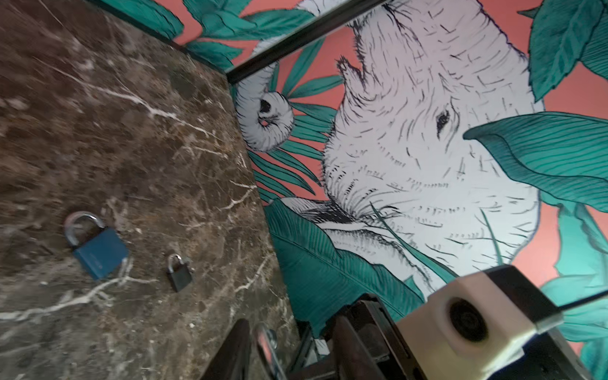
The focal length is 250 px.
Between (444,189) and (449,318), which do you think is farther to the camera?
(444,189)

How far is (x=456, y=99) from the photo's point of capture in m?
0.58

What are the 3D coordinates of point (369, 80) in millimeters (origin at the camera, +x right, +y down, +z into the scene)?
(163, -258, 633)

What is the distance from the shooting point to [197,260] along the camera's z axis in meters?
0.41

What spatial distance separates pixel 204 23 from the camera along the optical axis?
1.700 ft

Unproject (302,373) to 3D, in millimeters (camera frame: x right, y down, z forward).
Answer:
(-1, 98, 140)

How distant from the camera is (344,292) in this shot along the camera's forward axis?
0.70 m

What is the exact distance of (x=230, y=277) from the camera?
0.47 meters

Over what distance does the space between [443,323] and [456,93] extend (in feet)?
1.92

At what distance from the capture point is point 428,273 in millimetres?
631

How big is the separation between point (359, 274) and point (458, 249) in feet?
0.79

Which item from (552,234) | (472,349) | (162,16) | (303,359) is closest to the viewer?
(472,349)

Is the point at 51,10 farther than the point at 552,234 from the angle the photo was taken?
No

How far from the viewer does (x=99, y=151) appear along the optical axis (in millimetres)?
302

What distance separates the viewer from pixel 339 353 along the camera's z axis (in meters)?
0.09

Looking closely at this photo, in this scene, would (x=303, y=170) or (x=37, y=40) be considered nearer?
(x=37, y=40)

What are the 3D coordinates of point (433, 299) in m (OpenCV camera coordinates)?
(0.071, 0.056, 0.141)

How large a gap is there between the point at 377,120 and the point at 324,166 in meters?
0.17

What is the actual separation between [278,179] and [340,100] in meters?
0.27

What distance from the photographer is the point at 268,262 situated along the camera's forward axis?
622 millimetres

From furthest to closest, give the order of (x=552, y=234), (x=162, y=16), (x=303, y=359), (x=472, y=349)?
(x=303, y=359) → (x=552, y=234) → (x=162, y=16) → (x=472, y=349)

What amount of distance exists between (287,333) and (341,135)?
495mm

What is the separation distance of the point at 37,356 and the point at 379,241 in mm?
630
